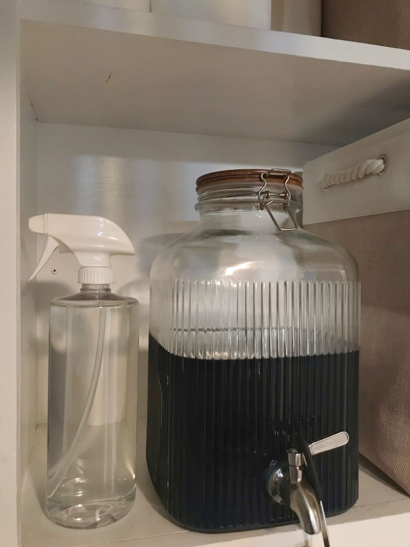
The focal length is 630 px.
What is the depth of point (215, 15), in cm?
52.2
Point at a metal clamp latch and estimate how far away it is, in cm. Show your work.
Location: (284, 195)
Endpoints: (270, 169), (285, 231)
Size in pixels = √((285 − 270)² + (231 − 169)²) = 64 px
Real size ≈ 5.2 cm
Distance = focal length × real size / size in pixels = 630 × 5.2 / 64 = 51.2 cm
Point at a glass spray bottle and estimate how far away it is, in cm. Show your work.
Location: (90, 377)
Endpoints: (86, 215), (92, 526)
Size in pixels = √((92 − 86)² + (526 − 215)²) = 311 px
Real size ≈ 25.4 cm
Distance = focal length × real size / size in pixels = 630 × 25.4 / 311 = 51.5 cm
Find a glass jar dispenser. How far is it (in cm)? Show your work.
Location: (250, 358)
Endpoints: (242, 527), (258, 169)
Size in pixels = √((258 − 242)² + (527 − 169)²) = 358 px
Real size ≈ 28.2 cm
Distance = focal length × real size / size in pixels = 630 × 28.2 / 358 = 49.6 cm
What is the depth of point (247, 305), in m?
0.488
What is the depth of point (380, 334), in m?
0.572
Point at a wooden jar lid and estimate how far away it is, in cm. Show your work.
Location: (245, 177)
Endpoints: (196, 180), (301, 177)
Size in pixels = √((301 − 196)² + (180 − 177)²) = 105 px
Real size ≈ 8.6 cm
Distance = focal length × real size / size in pixels = 630 × 8.6 / 105 = 51.6 cm
